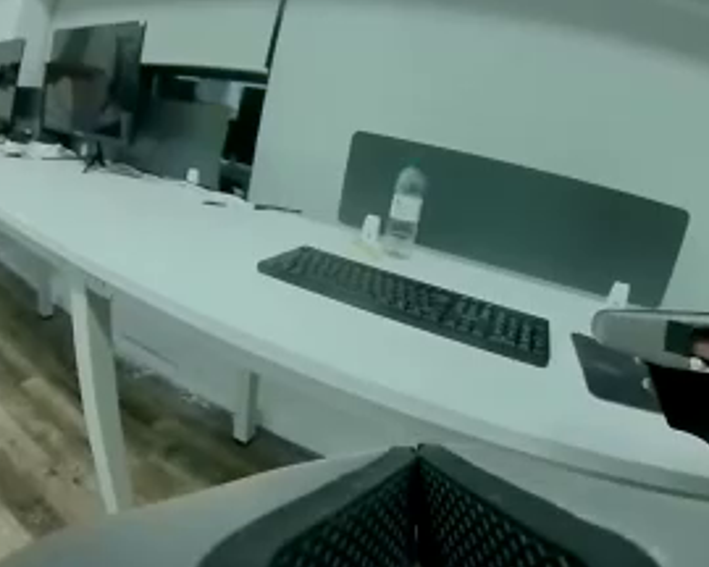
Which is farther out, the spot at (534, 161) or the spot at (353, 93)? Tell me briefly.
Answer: The spot at (353, 93) is the more distant one.
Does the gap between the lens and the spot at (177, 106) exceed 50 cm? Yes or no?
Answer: yes
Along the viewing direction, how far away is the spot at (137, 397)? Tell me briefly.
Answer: About 134.4 cm from the camera.
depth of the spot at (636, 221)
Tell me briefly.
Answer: Approximately 71.6 cm.
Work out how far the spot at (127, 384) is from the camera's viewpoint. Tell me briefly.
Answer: Somewhere near 139.5 cm.
